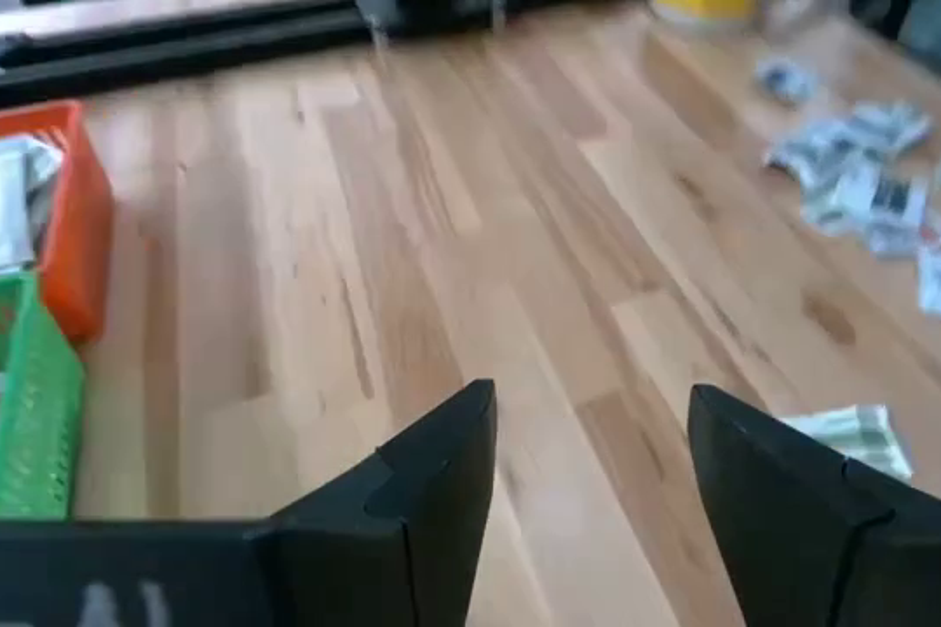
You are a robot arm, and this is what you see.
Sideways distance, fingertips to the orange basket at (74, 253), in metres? 0.254 metres to the left.
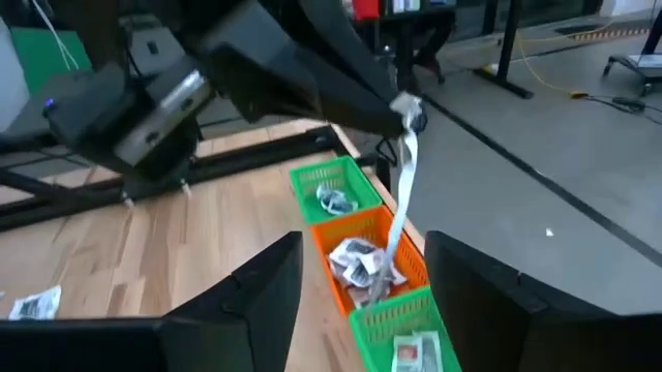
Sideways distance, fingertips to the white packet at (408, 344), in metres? 0.066 metres to the right.
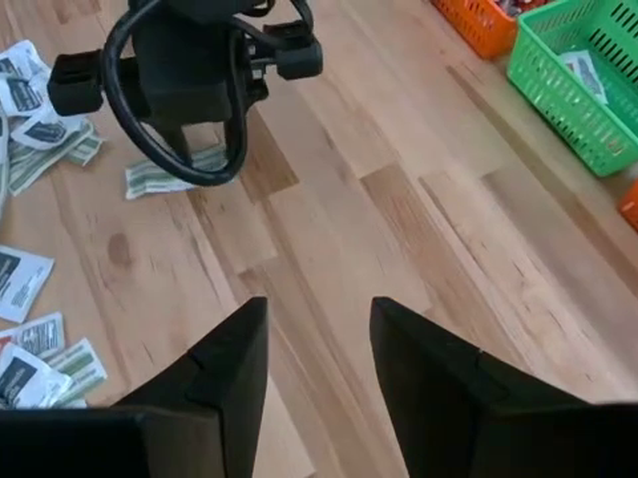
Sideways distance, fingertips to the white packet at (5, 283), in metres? 0.218 metres to the left.
